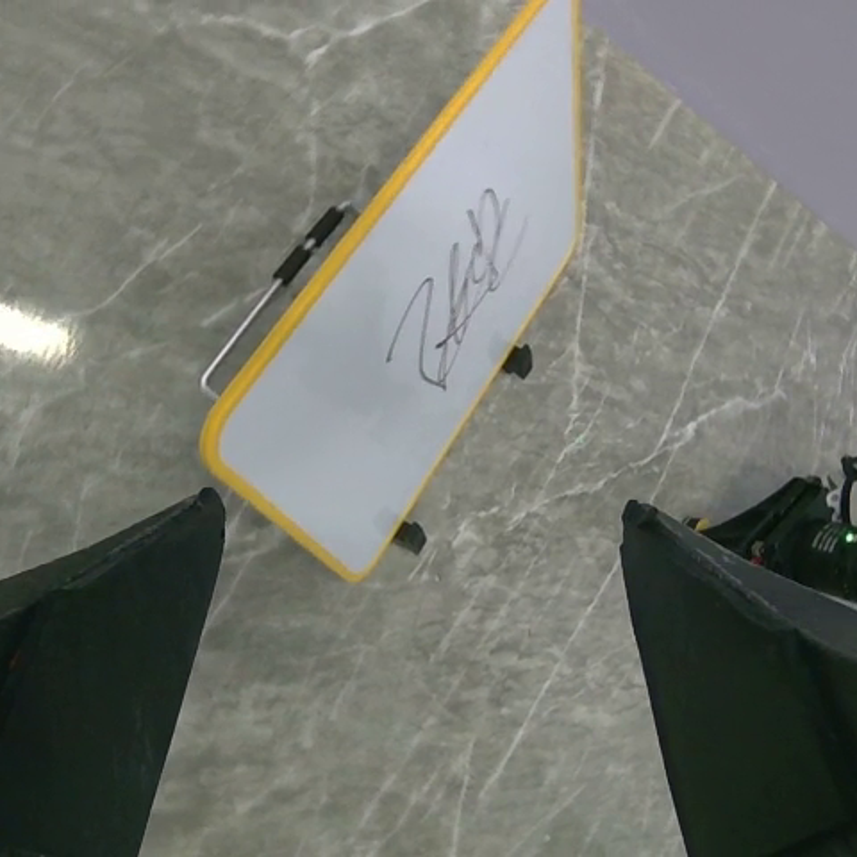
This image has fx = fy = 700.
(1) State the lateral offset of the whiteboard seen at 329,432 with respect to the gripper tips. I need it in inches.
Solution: left 2.0 in
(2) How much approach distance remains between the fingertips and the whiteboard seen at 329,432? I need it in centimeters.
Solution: 12.6 cm
